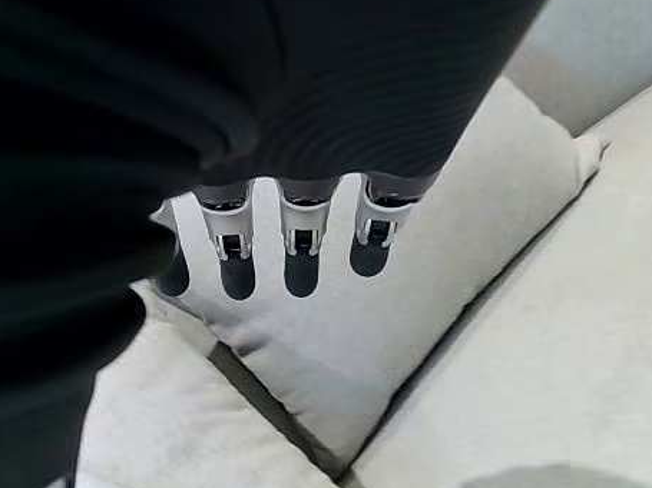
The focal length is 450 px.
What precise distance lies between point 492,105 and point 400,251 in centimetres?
14.9

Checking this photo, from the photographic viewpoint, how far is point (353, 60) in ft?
0.23

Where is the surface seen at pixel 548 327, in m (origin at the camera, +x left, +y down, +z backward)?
(-0.167, 0.065, -0.362)

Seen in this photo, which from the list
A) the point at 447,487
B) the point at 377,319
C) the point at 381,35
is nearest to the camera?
the point at 381,35

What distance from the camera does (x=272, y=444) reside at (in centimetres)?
28.4

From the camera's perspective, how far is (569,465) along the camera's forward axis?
267 millimetres

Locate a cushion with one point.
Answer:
(409, 305)

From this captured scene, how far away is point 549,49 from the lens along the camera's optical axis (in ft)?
1.77

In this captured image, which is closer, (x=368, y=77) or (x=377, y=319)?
(x=368, y=77)

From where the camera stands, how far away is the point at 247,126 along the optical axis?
0.07 metres

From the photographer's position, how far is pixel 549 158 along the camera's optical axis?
1.515 ft

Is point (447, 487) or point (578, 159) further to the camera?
point (578, 159)

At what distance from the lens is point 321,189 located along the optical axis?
0.12 metres

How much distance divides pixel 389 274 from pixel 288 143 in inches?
14.53

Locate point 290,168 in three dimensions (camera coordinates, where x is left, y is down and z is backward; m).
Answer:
(0.007, -0.015, -0.094)

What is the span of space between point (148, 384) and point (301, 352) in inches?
7.16

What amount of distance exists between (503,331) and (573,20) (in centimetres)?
35.1

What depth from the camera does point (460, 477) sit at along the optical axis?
0.31 meters
